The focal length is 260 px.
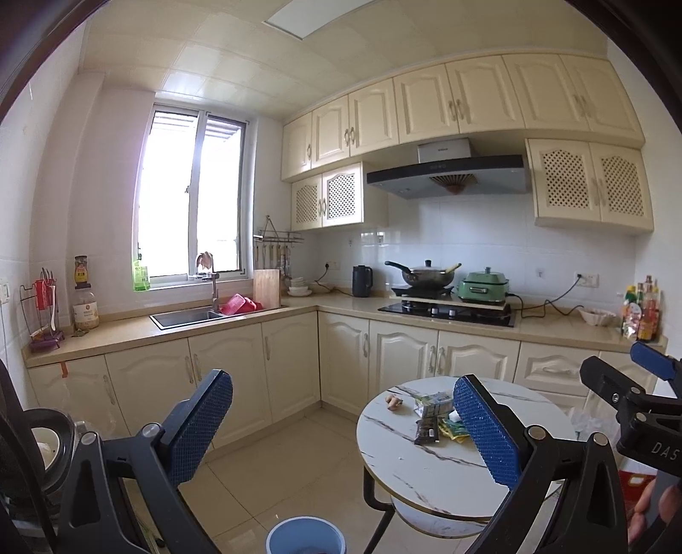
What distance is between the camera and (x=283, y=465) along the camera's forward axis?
1.25m

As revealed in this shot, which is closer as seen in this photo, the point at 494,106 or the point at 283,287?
the point at 494,106

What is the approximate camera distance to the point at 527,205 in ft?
4.80

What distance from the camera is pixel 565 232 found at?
130.2 centimetres

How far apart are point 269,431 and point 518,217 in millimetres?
2189

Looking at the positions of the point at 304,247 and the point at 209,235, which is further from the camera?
the point at 304,247

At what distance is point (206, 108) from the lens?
5.673 feet

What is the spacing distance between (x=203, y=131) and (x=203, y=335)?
1.72 m

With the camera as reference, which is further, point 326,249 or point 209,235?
point 326,249

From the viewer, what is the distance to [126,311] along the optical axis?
134.8 centimetres

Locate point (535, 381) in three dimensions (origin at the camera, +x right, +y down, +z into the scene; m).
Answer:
(0.979, 0.432, 1.090)

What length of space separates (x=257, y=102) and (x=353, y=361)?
224.7cm

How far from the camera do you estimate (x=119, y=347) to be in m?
0.92

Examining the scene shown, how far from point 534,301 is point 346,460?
5.029 feet

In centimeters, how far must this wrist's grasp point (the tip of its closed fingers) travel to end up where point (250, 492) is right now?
135.1

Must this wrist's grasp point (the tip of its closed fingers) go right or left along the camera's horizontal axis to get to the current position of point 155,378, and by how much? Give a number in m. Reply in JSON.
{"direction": "left", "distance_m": 0.913}

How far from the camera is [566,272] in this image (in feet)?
4.36

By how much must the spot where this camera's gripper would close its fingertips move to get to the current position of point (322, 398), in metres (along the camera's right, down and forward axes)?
(-0.166, 0.775, 1.946)

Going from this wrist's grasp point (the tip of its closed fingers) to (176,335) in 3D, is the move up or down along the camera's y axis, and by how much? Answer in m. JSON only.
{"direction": "down", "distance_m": 0.156}

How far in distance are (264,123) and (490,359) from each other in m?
2.60

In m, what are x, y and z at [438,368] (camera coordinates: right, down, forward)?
(0.543, 0.409, 1.449)

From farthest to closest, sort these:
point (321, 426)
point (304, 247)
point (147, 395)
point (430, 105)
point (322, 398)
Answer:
point (304, 247) > point (322, 398) > point (321, 426) > point (430, 105) > point (147, 395)

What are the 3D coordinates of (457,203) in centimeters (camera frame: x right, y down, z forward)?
(83.2, -67.8, 179.2)

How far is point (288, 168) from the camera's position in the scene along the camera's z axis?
2255 mm

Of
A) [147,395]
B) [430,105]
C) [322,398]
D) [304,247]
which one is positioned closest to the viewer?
[147,395]

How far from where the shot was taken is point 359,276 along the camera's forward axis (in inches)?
88.04

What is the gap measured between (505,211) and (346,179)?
47.93 inches
